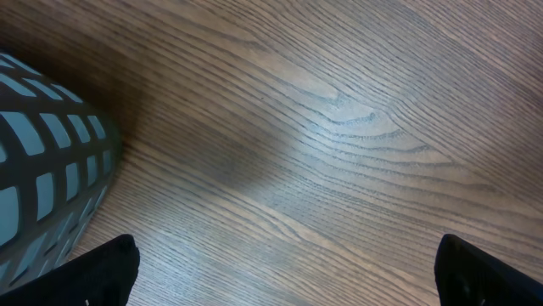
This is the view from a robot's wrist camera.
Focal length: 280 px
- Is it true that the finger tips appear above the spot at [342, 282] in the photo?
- yes
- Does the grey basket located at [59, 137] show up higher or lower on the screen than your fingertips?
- higher
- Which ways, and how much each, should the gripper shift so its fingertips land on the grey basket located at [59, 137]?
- left: 10.6 centimetres / up: 2.0 centimetres / forward: 5.5 centimetres
